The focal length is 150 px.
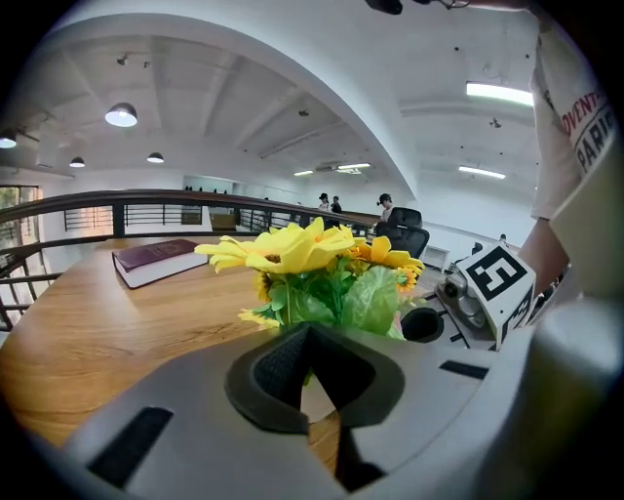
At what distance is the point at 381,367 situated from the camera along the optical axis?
50 millimetres

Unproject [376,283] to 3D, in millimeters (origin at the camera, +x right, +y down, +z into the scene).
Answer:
(57, 28, 115)

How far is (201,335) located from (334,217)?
4.704 ft

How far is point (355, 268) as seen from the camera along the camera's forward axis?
0.13 meters

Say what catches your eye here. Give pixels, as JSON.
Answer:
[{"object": "dark red closed book", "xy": [161, 261]}]

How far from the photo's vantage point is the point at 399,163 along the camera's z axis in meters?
2.29

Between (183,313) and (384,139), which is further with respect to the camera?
(384,139)

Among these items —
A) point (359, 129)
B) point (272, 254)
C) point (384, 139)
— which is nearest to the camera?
point (272, 254)

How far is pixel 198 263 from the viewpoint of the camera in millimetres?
336

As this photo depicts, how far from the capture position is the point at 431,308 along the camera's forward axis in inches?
5.50

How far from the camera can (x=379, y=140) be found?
5.290ft

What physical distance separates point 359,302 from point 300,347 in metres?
0.06

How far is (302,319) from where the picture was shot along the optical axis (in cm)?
10.9

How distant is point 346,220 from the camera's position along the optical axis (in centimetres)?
159.6

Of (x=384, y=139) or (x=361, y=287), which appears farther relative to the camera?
(x=384, y=139)

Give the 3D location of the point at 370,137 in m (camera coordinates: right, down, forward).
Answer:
(0.798, -1.475, 1.565)

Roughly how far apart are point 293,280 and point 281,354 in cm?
5.4

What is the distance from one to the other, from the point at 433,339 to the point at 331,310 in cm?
12.3
